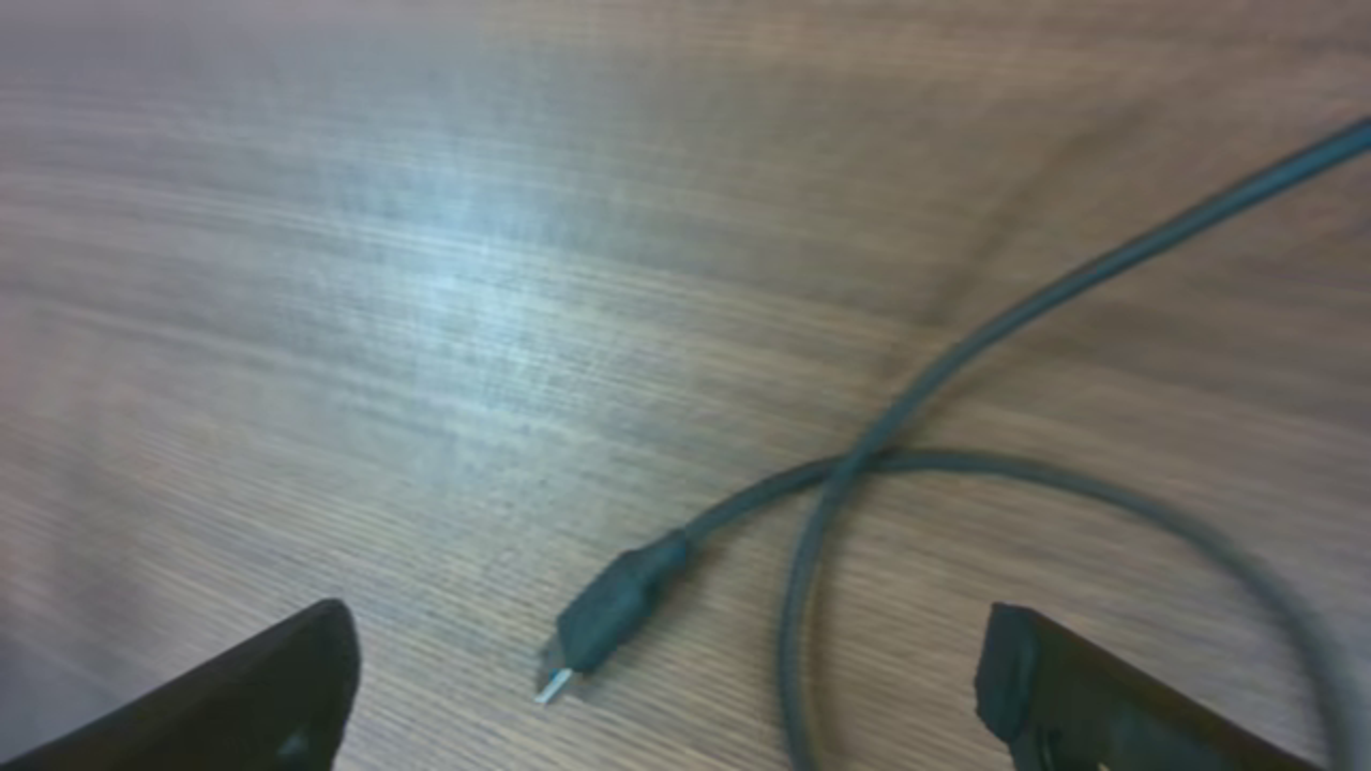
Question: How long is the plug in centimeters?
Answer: I'd say 4.9 centimeters.

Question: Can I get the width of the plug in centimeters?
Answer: It measures about 1.5 centimeters.

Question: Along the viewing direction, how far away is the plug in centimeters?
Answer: It's about 15.3 centimeters away.

